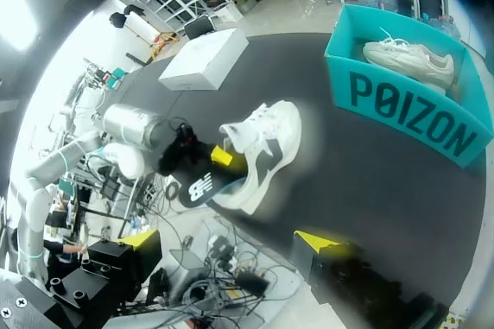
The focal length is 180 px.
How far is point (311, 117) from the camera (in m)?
0.406
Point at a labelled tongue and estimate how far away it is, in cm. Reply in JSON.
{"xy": [241, 135], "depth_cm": 33.3}
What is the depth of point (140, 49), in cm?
362.9
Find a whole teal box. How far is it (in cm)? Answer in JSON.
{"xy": [374, 91], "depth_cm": 24.2}
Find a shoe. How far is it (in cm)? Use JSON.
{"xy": [268, 137], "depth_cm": 36.2}
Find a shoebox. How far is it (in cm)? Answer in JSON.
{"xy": [206, 58], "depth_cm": 60.1}
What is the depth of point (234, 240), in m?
1.097
